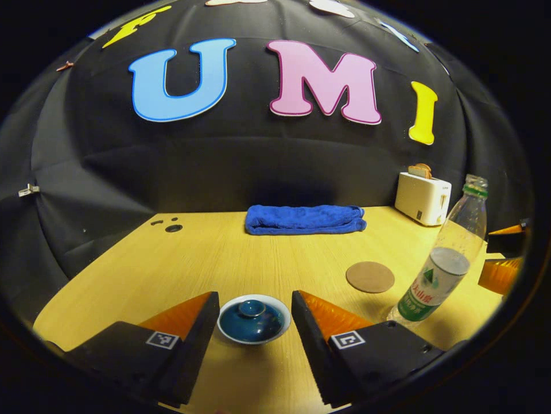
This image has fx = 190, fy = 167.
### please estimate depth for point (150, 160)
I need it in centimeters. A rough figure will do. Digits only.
45

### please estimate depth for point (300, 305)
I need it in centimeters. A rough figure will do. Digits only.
12

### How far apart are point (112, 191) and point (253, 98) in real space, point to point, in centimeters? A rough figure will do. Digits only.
59

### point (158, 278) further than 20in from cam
No.

